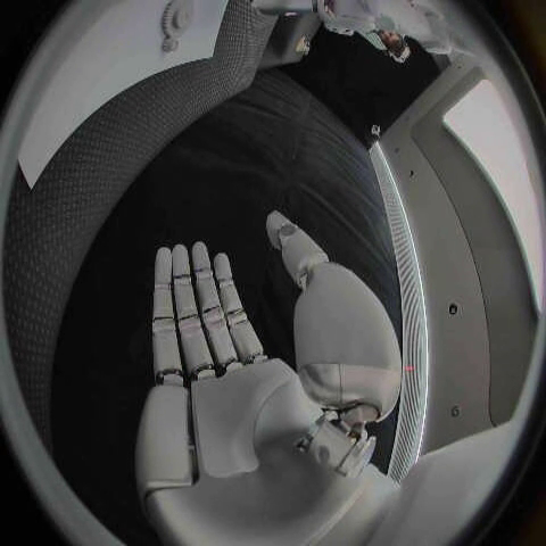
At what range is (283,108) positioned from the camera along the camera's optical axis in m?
1.141

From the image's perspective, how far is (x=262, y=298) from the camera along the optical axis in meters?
0.632

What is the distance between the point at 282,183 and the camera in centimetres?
85.9

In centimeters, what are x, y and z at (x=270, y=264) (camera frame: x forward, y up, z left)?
(68.9, 2.6, -0.7)

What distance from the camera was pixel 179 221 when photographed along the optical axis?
54.8cm

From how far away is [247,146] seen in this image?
0.818 meters

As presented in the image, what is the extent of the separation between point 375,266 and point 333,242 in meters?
0.529

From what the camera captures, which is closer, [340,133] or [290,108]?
[290,108]

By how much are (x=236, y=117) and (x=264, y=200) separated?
1.991ft

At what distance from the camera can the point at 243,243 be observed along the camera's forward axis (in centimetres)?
65.7

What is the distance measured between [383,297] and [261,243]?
1.094 m

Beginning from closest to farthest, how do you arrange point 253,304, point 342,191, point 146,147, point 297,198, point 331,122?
point 146,147 < point 253,304 < point 297,198 < point 342,191 < point 331,122

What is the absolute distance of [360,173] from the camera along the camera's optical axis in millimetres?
1460

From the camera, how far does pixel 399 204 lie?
1.399 metres

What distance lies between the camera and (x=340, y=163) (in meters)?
1.289

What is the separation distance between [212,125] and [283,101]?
0.938 m

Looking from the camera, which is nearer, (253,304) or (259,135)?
(253,304)

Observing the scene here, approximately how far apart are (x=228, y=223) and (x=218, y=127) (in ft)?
1.885

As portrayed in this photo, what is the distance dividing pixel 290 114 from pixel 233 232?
1.234 meters

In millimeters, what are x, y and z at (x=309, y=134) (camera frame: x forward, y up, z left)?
(1185, 1023, -384)

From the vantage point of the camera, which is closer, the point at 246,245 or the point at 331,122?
the point at 246,245

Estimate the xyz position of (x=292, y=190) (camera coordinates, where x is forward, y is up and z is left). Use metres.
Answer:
(0.884, 0.399, -0.148)

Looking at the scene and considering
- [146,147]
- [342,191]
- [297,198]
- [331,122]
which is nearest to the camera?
[146,147]
